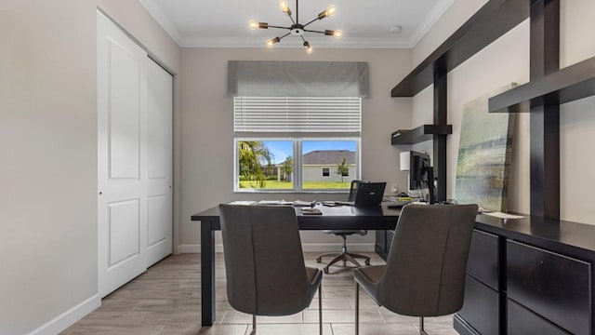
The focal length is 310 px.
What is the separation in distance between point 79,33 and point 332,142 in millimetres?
2959

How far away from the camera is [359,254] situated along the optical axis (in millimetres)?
3725

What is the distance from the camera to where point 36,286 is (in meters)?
1.88

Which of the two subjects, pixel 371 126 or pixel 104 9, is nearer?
pixel 104 9

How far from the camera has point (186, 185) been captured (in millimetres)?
4164

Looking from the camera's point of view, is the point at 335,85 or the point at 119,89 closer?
the point at 119,89

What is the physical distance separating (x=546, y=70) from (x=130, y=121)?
333 cm

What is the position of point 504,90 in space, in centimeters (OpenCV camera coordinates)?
(152, -56, 229)

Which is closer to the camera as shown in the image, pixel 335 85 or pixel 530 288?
pixel 530 288

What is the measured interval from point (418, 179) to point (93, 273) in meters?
2.66

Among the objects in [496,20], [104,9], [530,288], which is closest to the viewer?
[530,288]

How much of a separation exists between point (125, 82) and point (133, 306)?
1993 millimetres

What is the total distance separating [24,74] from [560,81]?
2.90 m

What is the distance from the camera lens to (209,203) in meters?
4.17

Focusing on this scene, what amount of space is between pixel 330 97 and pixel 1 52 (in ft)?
10.7

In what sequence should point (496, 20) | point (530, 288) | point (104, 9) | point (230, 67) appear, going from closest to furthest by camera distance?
point (530, 288) → point (496, 20) → point (104, 9) → point (230, 67)

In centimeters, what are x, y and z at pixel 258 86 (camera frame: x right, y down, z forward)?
(-51, -108, 412)

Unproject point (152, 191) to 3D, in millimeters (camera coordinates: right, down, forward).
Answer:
(-1642, 268, 3514)

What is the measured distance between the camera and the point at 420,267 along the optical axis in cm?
145

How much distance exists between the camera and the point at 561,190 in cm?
185

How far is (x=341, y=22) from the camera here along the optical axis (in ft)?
12.1

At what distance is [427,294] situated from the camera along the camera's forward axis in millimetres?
1470

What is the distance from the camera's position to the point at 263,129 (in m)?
4.23
